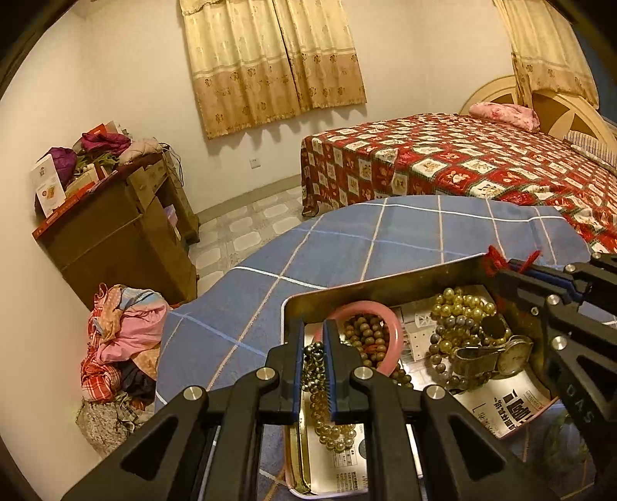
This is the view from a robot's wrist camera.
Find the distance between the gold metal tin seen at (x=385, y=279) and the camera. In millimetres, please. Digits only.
187
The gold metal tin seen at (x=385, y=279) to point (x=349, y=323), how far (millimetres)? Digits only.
48
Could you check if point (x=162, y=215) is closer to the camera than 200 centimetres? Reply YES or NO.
YES
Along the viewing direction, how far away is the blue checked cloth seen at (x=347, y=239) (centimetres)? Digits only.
30.4
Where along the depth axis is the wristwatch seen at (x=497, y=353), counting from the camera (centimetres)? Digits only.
12.7
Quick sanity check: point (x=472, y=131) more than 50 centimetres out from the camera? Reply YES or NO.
YES
